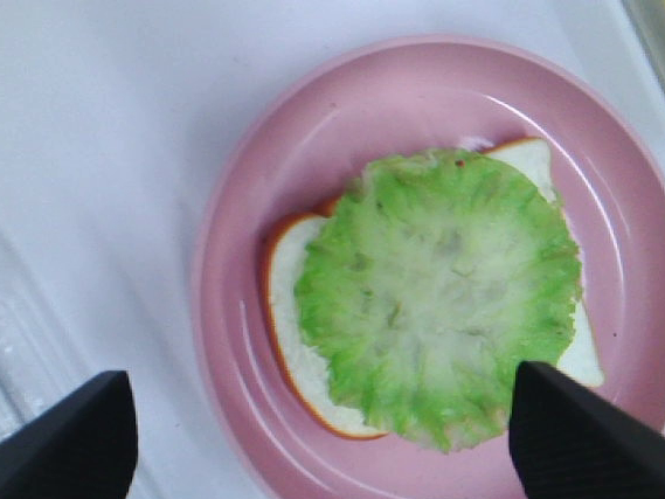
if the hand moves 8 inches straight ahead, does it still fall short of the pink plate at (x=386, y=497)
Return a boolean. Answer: False
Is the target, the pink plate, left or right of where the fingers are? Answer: To reach the pink plate, the hand has to go right.
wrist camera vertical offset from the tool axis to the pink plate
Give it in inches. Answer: The gripper's vertical error to the pink plate, expressed in its own frame, is 4 inches down.
